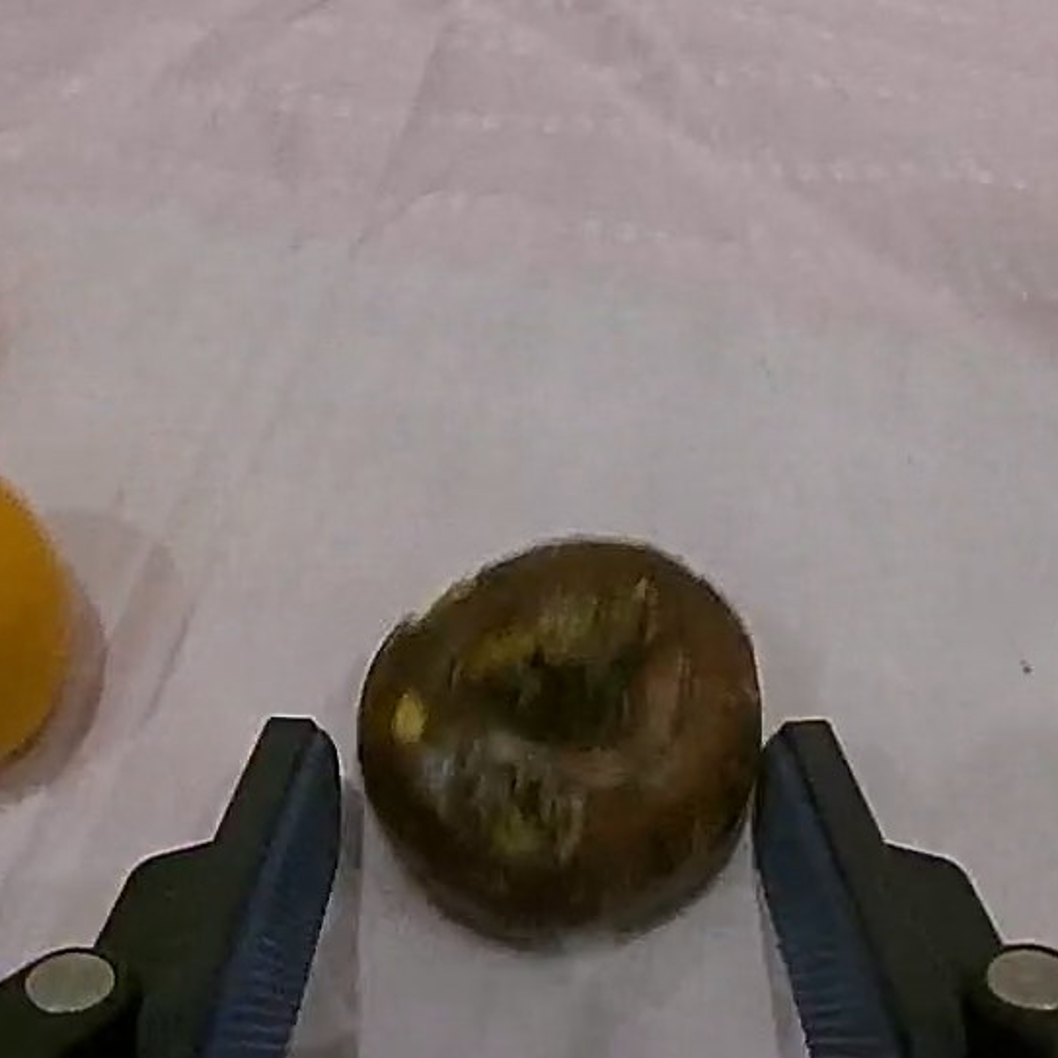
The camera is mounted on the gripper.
To place the cloth @ column 942, row 213 at the dark brown fruit @ column 562, row 760, the robot would have to move it horizontally to the left in the image.
the cloth @ column 942, row 213 is the destination; in depth from the camera, the dark brown fruit @ column 562, row 760 goes farther
For the dark brown fruit @ column 562, row 760 versus the cloth @ column 942, row 213 in the camera frame, the vertical direction is down.
